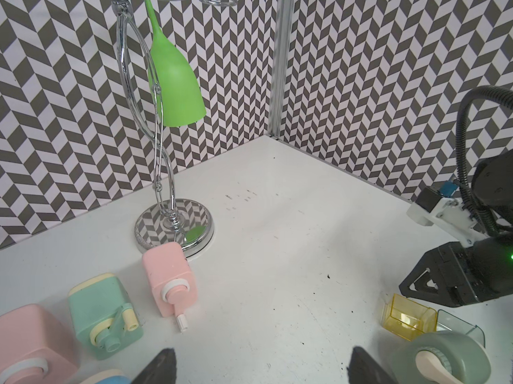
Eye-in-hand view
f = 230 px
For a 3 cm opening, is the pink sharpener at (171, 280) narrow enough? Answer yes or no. no
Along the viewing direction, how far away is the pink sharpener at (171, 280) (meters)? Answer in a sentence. The camera is separated from the pink sharpener at (171, 280) by 0.301 m.
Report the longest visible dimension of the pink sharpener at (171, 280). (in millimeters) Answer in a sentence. The true length of the pink sharpener at (171, 280), not its pixel size, is 113 mm.
